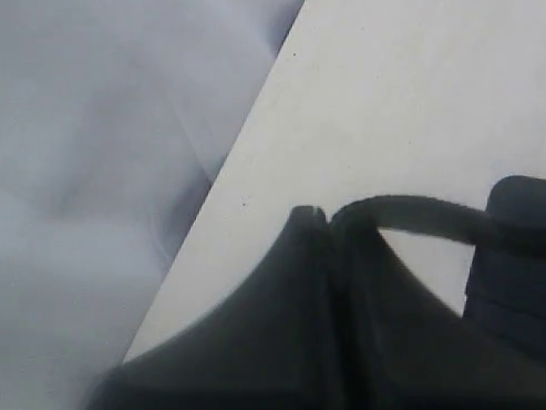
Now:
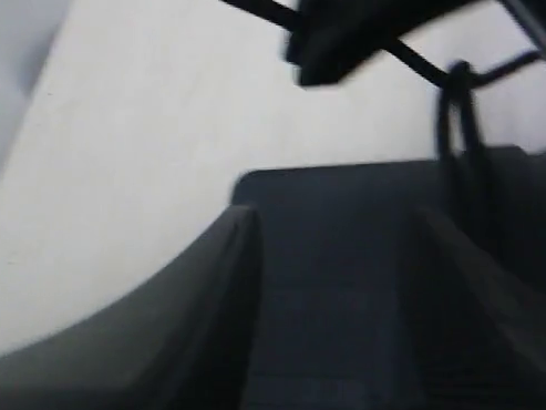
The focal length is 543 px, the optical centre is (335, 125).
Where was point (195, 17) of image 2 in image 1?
[454, 5]
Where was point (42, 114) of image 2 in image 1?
[290, 78]
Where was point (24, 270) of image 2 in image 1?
[255, 219]
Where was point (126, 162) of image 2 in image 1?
[362, 139]
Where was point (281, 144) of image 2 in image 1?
[535, 156]
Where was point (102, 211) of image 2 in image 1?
[332, 181]
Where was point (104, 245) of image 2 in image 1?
[330, 214]
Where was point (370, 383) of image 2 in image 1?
out of view
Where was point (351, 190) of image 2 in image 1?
out of view
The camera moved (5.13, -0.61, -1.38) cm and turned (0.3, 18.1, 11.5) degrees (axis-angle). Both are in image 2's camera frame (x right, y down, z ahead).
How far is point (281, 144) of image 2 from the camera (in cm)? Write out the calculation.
In image 1: (535, 156)
Lens distortion: small
Corrected for the turn = (535, 156) rotated by (-0.3, -18.1, -11.5) degrees = (358, 135)
Disparity in x = 358 - 281 = 77 px
Pixels from centre = 358 - 335 = 23 px
Depth = (focal length * move right - pixels from centre * move ahead) / disparity = (543 * 5.13 - 23 * (-1.38)) / 77 = (2785.59 - (-31.74)) / 77 = 2817.33 / 77 = 36.6 cm
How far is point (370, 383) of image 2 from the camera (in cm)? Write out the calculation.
In image 1: out of view, so can't triangulate
Depth by eye: about 23.1 cm
